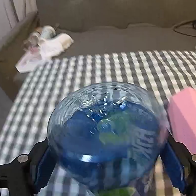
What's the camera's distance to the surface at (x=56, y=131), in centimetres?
Around 8.7 centimetres
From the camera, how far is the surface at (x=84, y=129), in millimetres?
Around 84 millimetres
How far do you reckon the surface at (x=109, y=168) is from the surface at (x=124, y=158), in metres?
Around 0.009 metres
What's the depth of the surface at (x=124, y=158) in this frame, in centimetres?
Around 7.2 centimetres
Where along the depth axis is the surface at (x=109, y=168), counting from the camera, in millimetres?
Around 71 millimetres
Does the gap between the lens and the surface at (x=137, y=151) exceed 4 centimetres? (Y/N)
Y
